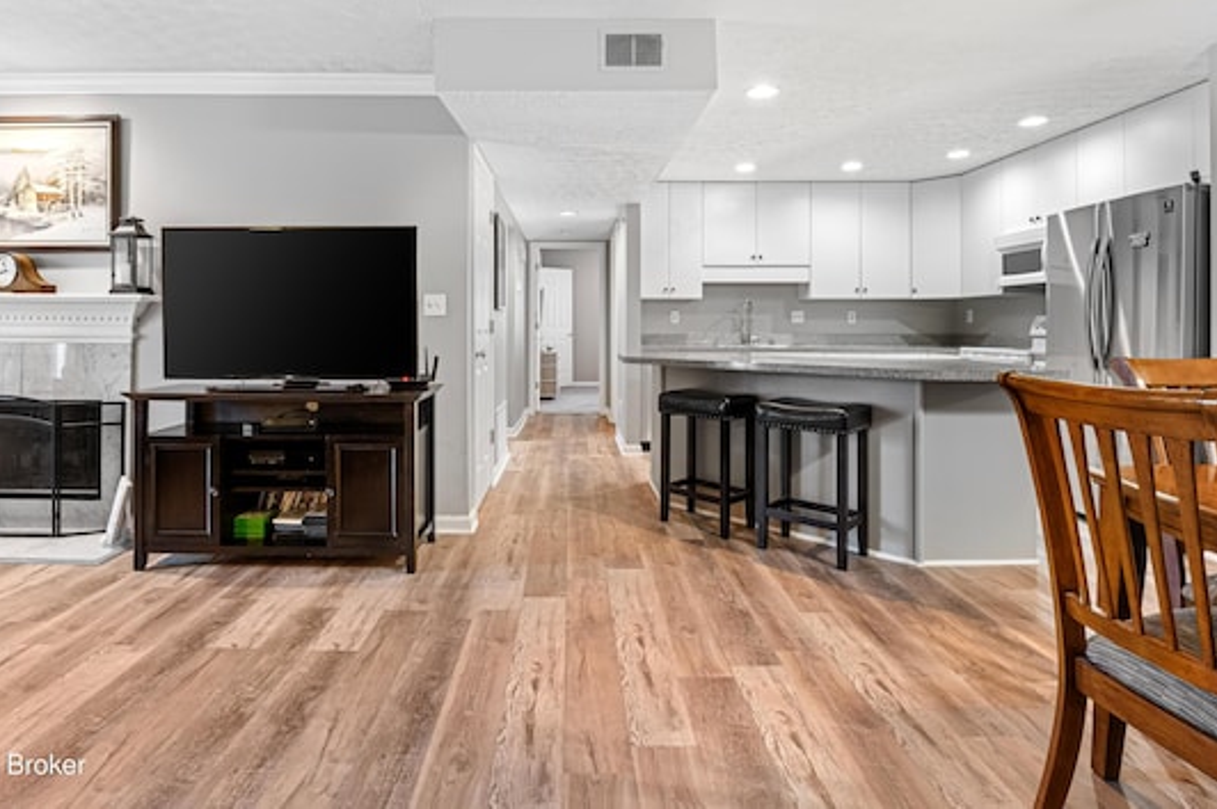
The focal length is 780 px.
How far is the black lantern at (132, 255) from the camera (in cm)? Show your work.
Opposite edges: (132, 216), (131, 293)
Physical size ≈ 38.1 cm
Apparent size = √((132 − 131)² + (293 − 216)²) = 77 px
Distance from the camera = focal length × physical size / apparent size = 780 × 38.1 / 77 = 385.9 cm
